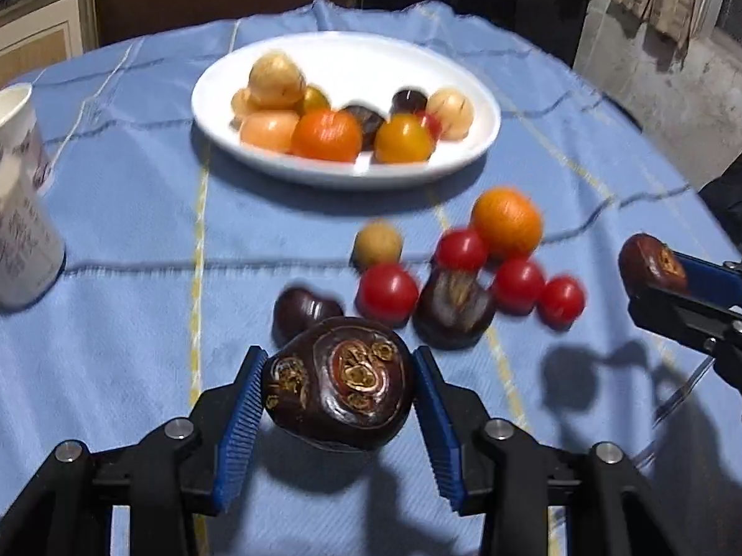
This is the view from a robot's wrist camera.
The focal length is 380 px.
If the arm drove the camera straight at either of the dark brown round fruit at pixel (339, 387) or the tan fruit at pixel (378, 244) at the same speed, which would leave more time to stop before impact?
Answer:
the tan fruit
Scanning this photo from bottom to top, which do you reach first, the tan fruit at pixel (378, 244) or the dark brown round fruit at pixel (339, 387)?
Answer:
the dark brown round fruit
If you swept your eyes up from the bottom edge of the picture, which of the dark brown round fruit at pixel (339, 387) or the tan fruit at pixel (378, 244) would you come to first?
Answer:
the dark brown round fruit
